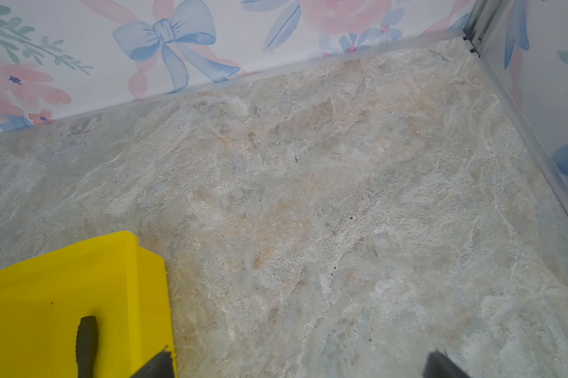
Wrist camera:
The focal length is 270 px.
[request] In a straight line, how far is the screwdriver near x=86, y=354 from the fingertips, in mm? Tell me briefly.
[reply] My estimate: 317 millimeters.
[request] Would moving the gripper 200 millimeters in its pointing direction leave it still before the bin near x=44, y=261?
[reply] no
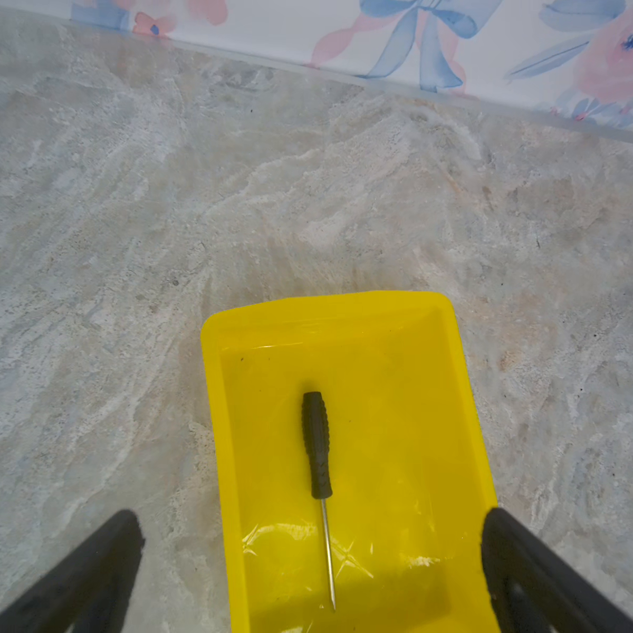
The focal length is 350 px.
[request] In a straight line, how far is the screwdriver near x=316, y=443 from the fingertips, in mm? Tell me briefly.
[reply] My estimate: 179 millimeters.
